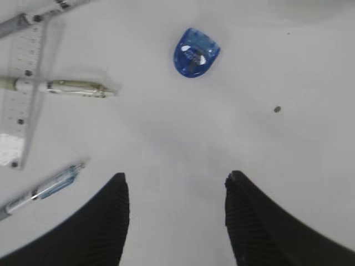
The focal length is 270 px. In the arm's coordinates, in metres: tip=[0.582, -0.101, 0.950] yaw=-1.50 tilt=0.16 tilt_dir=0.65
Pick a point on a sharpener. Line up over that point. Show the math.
Sharpener: at (195, 53)
Where the gripper would land: (186, 103)
Error right in the picture ≈ 0.007 m
Error up in the picture ≈ 0.049 m
Picture right, in the arm's axes = (cos(yaw), sin(yaw)) = (cos(-1.50), sin(-1.50)) = (0.071, -0.997)
Picture up, in the arm's axes = (-sin(yaw), cos(yaw)) = (0.997, 0.071)
Move = error right × picture right + error up × picture up = 0.007 × (0.071, -0.997) + 0.049 × (0.997, 0.071) = (0.049, -0.004) m
Goal = tip + move = (0.582, -0.101) + (0.049, -0.004) = (0.631, -0.105) m
Distance to move = √(0.049² + (-0.004)²) = 0.049 m
Already lined up (within 0.02 m)? 0.049 ≥ 0.02, so no
